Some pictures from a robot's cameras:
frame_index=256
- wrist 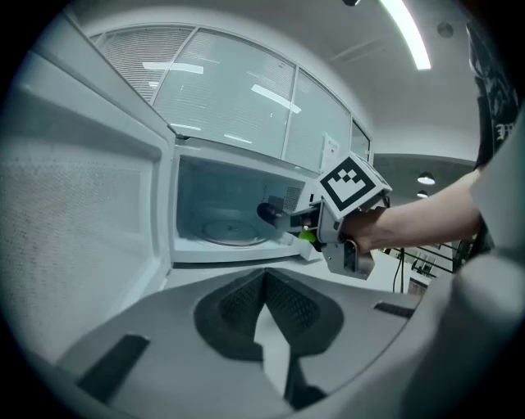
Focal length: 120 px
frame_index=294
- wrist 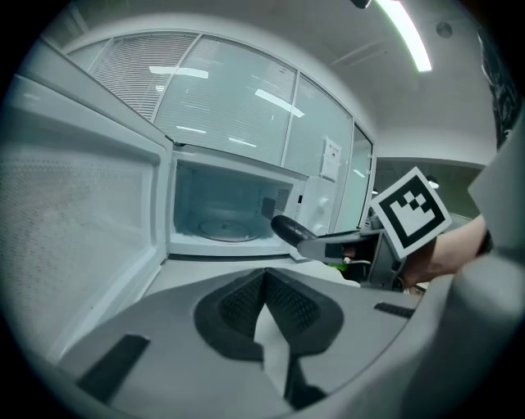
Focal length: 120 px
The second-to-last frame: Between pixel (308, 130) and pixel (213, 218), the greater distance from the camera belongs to pixel (308, 130).
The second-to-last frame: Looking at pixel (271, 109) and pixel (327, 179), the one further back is pixel (271, 109).
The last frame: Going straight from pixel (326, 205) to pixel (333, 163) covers 130.8 cm.
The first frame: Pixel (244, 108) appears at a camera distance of 78.4 cm.
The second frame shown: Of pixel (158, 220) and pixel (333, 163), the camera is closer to pixel (158, 220).
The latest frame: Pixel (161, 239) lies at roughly 19.3 cm from the camera.
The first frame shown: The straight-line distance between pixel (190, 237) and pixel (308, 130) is 134.2 cm.
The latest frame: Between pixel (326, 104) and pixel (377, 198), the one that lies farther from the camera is pixel (326, 104).
